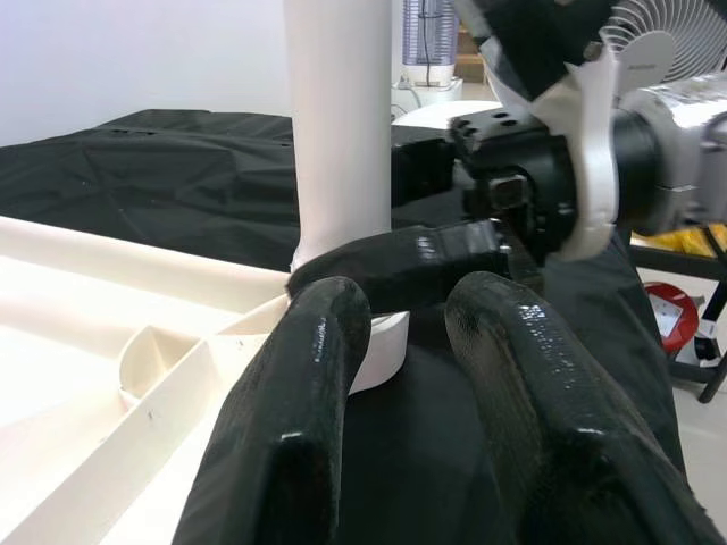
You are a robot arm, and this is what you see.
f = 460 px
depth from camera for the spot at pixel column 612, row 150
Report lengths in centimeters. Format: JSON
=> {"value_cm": 15.8}
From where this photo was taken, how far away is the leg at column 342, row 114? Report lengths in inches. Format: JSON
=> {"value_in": 5.8}
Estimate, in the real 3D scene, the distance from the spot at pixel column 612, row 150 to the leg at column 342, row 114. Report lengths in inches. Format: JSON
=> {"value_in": 3.7}
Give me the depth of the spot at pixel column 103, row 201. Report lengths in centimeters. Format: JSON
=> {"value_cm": 35.0}
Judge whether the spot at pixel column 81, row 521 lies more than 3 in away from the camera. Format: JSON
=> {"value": true}
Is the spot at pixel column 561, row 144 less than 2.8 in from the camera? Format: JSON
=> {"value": false}
